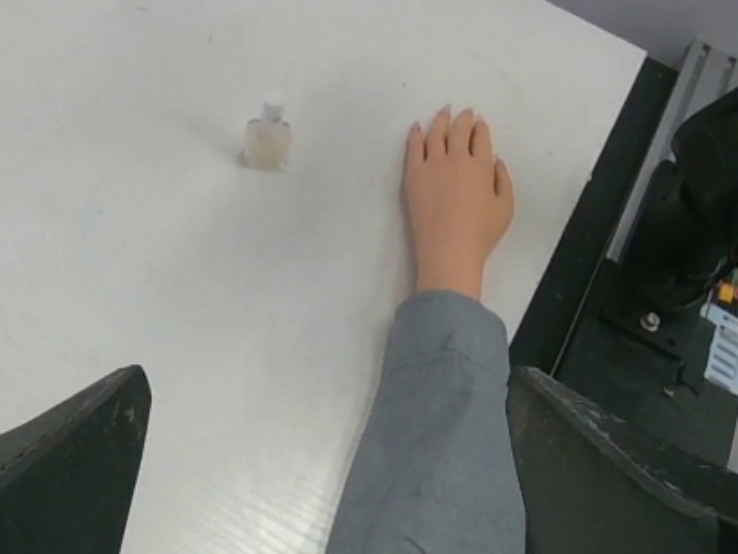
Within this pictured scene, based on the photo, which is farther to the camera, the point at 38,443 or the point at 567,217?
the point at 567,217

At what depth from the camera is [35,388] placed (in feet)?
1.364

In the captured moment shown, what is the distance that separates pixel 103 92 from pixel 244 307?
0.222m

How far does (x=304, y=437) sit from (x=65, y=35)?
39.4 centimetres

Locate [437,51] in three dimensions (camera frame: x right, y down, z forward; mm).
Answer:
(63, -210, 670)

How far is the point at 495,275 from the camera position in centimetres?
54.1

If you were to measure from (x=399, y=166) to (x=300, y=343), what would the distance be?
185mm

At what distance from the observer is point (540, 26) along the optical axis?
28.53 inches

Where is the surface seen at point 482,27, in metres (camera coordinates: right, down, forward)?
(0.110, -0.242, 0.703)

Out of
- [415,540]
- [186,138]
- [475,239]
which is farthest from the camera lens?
[186,138]

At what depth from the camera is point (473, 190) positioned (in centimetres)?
53.5

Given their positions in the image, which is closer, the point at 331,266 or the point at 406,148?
the point at 331,266

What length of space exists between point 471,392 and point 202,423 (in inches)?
6.46

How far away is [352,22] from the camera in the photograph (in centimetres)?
66.6

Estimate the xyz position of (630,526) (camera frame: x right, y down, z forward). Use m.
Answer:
(0.033, 0.032, 0.090)

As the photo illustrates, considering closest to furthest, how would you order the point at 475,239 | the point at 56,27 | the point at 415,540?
1. the point at 415,540
2. the point at 475,239
3. the point at 56,27

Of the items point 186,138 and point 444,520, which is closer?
point 444,520

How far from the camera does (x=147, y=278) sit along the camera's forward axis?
47.3 centimetres

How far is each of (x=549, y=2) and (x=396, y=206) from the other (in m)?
0.404

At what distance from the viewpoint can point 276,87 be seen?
1.965 ft

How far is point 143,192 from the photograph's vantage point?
0.512 m

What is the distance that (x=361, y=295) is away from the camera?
1.654 ft

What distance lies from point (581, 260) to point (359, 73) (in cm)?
25.0
